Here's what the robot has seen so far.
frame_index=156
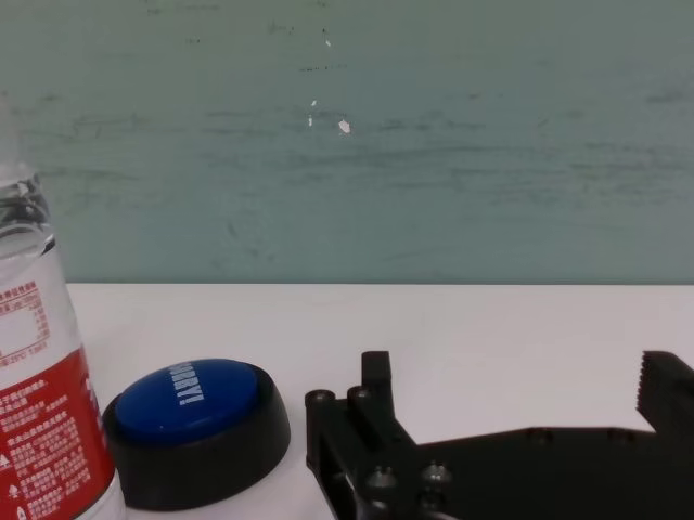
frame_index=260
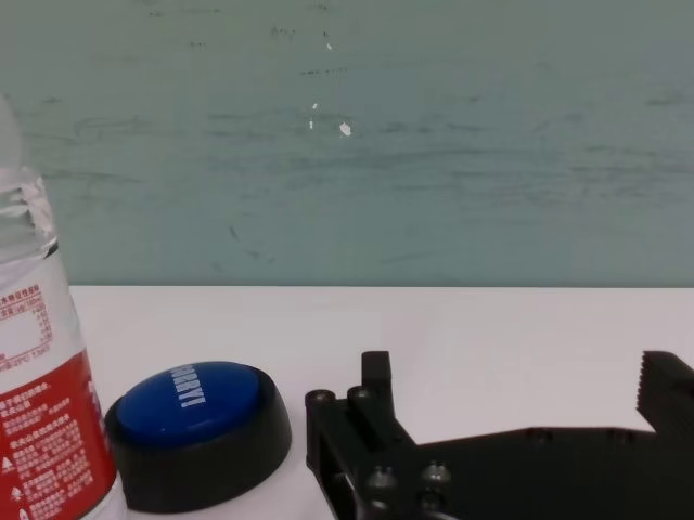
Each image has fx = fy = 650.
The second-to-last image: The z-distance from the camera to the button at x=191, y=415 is 0.28m.
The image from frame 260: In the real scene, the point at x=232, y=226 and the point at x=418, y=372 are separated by 0.23m, point to point.
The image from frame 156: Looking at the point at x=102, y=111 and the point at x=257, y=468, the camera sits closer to the point at x=257, y=468.
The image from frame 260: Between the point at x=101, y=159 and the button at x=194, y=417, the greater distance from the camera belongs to the point at x=101, y=159.
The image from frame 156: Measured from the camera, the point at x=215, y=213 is 0.54m away.
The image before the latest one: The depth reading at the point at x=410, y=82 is 0.46m.
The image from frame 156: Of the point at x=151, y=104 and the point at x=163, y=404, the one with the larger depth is the point at x=151, y=104.
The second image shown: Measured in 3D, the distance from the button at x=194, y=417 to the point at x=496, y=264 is 0.28m.
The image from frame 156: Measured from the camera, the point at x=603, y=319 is 0.42m away.
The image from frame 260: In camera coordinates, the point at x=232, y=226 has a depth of 0.54m.
